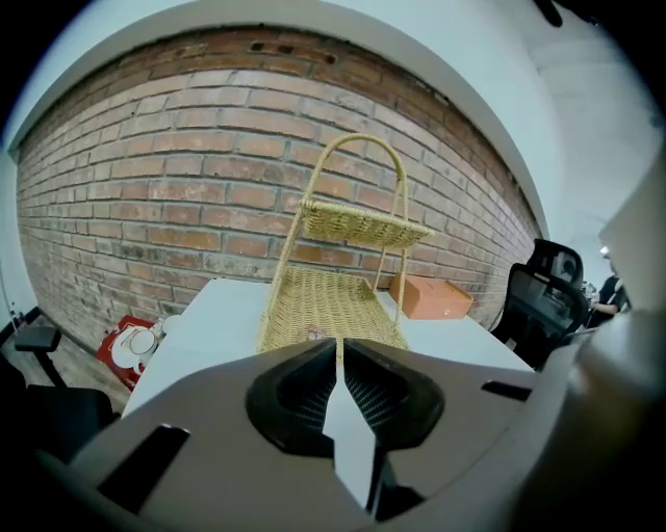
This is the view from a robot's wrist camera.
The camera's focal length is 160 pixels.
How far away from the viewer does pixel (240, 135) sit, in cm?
It's about 25.8 cm away.
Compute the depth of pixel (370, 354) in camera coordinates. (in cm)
7.7 cm or so.
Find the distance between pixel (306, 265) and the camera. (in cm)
41.0 cm from the camera.
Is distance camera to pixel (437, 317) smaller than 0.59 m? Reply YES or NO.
YES
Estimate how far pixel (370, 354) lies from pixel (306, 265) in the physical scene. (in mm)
About 350 mm, straight-line.
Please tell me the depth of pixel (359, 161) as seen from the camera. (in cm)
34.7 cm.
